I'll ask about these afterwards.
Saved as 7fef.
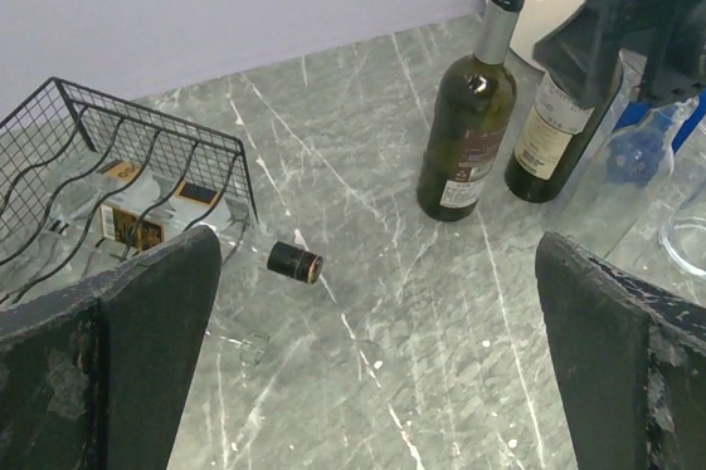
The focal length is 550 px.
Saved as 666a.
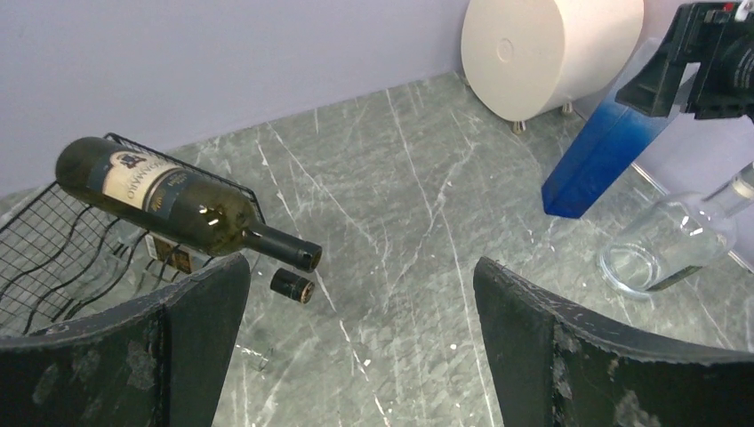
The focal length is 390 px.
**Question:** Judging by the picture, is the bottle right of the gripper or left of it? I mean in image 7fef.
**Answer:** Right

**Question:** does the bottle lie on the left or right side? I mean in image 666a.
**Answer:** Left

